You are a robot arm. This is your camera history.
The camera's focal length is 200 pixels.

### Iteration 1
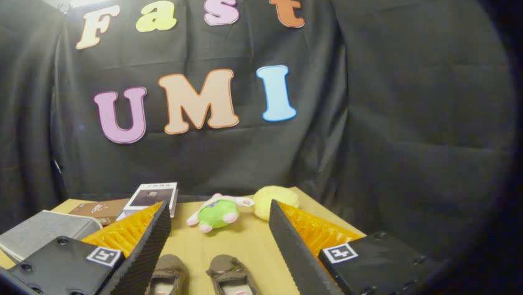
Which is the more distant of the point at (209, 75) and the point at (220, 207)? point at (209, 75)
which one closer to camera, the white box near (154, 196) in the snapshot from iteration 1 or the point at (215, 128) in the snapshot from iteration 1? white box near (154, 196) in the snapshot from iteration 1

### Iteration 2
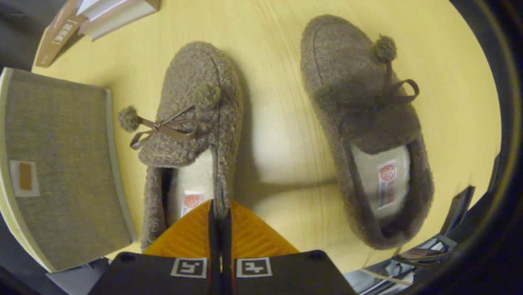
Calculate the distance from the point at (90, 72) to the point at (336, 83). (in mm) 383
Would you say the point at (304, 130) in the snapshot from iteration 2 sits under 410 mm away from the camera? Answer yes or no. Yes.
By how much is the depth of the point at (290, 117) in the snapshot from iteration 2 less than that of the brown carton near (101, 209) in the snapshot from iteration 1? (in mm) 358
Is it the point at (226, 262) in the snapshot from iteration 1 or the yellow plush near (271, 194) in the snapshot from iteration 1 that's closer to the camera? point at (226, 262) in the snapshot from iteration 1
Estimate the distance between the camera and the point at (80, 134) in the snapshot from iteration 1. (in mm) 808
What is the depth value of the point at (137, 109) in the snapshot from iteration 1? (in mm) 884
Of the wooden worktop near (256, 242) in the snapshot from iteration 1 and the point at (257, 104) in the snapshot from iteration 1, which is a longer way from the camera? point at (257, 104) in the snapshot from iteration 1
